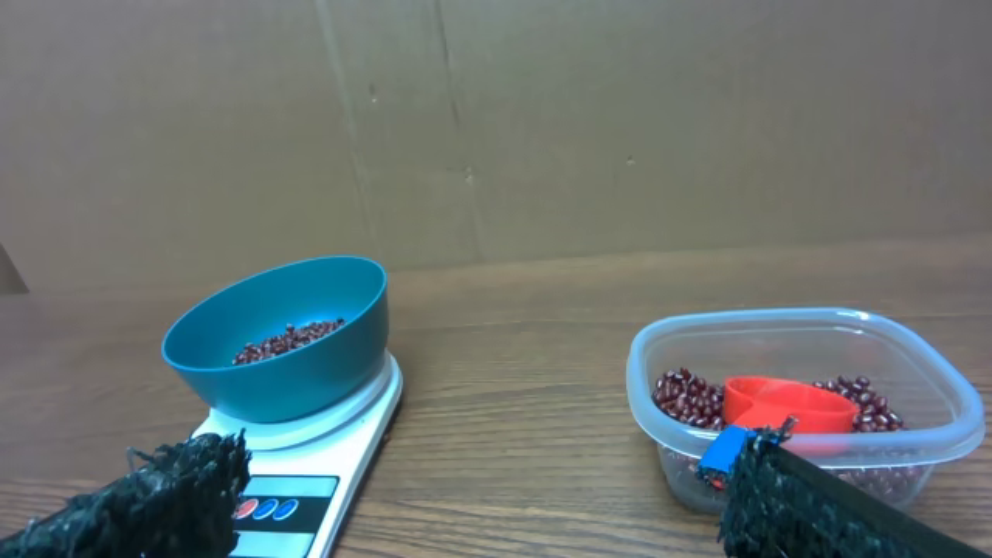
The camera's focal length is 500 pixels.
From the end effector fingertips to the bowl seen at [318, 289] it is 40 centimeters.
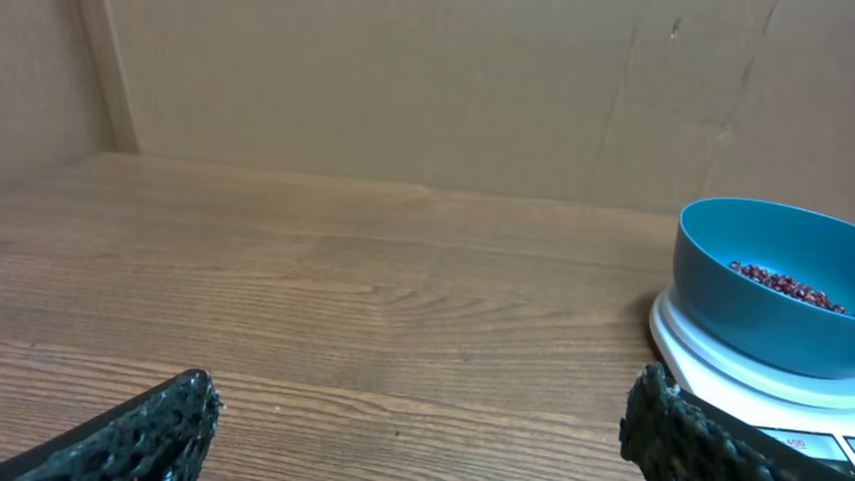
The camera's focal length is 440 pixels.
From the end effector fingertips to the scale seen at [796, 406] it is 31 centimeters.
